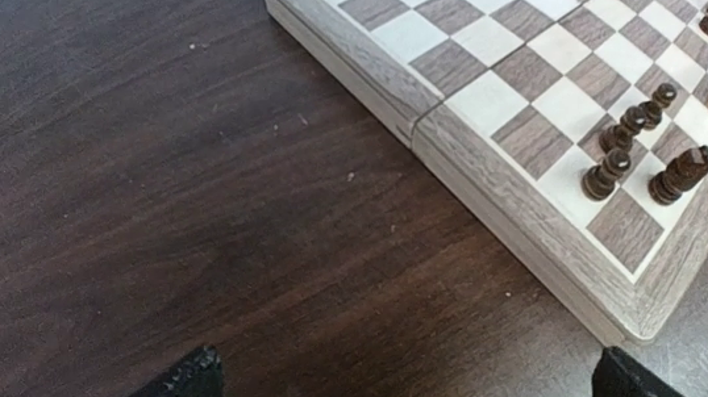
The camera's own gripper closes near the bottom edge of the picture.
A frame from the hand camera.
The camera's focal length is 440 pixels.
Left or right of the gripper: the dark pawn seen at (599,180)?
My answer: right.
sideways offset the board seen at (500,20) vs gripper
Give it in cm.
Approximately 5.1 cm to the right.
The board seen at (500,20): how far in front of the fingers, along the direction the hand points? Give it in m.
Approx. 0.188 m.
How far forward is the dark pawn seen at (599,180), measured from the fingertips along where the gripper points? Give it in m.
About 0.097 m along the axis.
